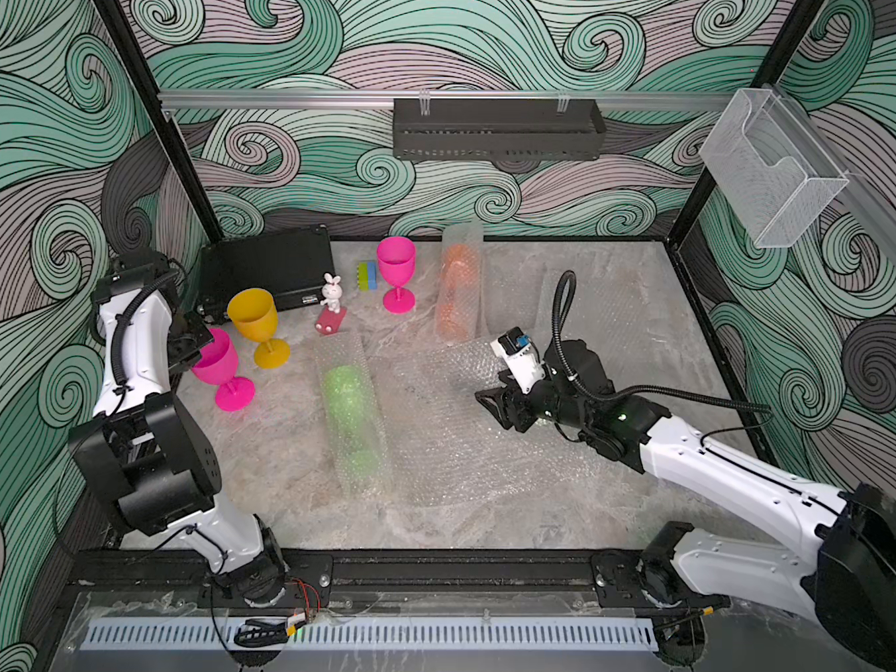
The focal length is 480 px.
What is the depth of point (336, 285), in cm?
103.5
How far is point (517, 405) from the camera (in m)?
0.71
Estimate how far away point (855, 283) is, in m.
0.76
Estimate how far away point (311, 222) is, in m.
1.22
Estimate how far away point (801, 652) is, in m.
0.69
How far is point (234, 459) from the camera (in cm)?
87.7
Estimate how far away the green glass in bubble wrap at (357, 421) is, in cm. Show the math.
Physical size ≈ 28.6 cm
Edge pixels: (341, 342), (373, 500)
Size in the image = √((373 − 341)² + (500 − 342)²) = 161 px
Depth = focal length × physical size / size in the image = 480 × 28.6 / 161 = 85.3 cm
